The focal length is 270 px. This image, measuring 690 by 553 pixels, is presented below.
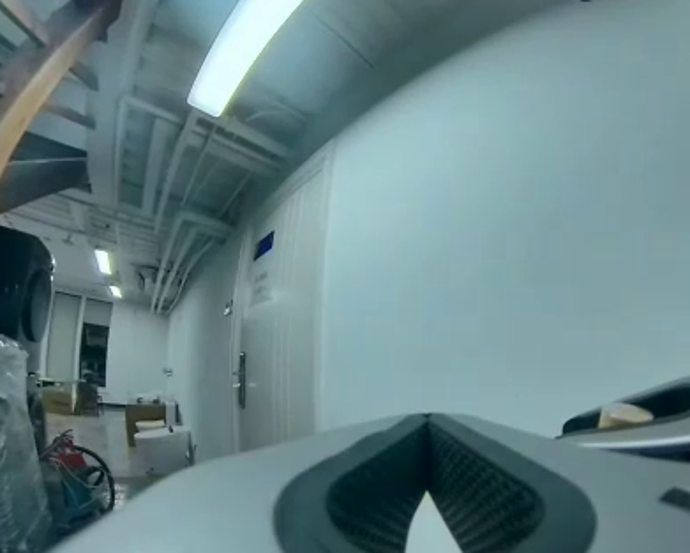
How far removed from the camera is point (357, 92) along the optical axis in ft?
3.990

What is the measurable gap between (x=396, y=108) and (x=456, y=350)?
35.70 inches

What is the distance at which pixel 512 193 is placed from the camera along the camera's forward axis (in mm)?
503

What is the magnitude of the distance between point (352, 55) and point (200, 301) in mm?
2593

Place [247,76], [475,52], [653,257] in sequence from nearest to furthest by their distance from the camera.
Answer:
[653,257] → [475,52] → [247,76]

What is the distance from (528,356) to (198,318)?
3.014 meters

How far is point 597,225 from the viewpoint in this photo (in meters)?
0.348

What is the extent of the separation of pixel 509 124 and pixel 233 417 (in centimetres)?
193.9

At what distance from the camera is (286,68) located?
1.260 metres

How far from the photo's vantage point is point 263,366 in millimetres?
1311

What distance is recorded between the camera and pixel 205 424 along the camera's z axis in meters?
2.118

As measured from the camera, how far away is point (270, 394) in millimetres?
1210

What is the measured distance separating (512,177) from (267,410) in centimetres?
134.8

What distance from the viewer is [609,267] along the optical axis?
319 mm

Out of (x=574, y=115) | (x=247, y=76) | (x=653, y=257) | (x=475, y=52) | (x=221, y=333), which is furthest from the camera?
(x=221, y=333)

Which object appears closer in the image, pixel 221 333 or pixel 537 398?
pixel 537 398

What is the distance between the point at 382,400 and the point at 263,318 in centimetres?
89.0

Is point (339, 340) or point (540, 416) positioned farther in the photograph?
point (339, 340)

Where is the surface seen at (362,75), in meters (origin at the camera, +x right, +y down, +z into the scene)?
(0.033, -1.048, 1.240)

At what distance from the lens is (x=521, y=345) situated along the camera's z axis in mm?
425

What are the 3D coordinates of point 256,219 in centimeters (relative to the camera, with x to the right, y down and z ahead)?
(-59.4, -37.2, 182.4)

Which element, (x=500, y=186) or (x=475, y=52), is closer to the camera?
(x=500, y=186)

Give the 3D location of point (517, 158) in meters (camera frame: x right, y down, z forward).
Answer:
(0.385, -0.289, 0.508)
